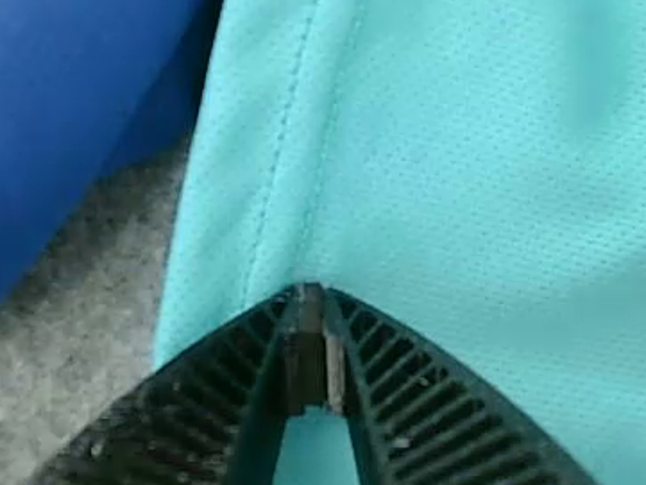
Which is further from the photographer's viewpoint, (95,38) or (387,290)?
(387,290)

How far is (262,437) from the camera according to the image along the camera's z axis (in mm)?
105

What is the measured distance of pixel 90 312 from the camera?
0.13 meters

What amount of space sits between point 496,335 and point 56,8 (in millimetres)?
79

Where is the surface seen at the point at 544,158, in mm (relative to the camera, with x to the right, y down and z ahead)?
(34, -13, 123)

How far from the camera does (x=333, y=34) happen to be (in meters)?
0.11

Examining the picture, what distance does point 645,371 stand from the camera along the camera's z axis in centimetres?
12.9

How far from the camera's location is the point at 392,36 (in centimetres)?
11.7

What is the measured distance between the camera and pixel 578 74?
4.77 inches

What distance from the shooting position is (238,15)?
0.11 metres

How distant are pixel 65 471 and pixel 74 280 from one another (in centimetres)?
4.4

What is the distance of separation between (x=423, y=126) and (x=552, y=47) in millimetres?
23

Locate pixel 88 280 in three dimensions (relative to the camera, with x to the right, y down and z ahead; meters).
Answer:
(-0.036, 0.006, 0.128)

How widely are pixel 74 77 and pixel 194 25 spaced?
0.02 m

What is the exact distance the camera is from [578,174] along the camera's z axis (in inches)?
4.85

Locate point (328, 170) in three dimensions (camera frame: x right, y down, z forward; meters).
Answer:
(0.001, -0.011, 0.122)

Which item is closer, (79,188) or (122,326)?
(79,188)

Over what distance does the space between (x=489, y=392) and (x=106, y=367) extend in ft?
0.20

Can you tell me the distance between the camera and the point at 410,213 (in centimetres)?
12.5

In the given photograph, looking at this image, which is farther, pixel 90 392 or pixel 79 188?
pixel 90 392

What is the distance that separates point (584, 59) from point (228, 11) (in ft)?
0.18
